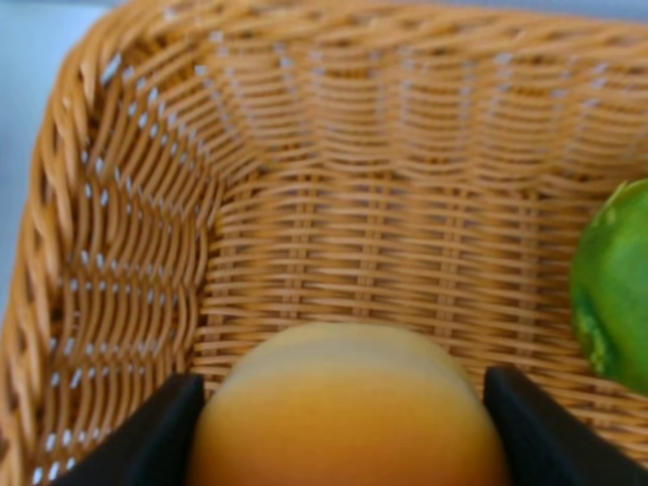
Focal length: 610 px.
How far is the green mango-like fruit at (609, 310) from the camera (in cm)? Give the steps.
Physical size ≈ 4.8 cm
Edges: (609, 197), (609, 379)
Size in pixels = 379 - 197 = 182 px
Distance from the camera = focal length · physical size / size in pixels = 610 · 4.8 / 182 = 16.1 cm
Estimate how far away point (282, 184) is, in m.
0.20
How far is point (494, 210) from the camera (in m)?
0.20
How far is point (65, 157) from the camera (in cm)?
15.4
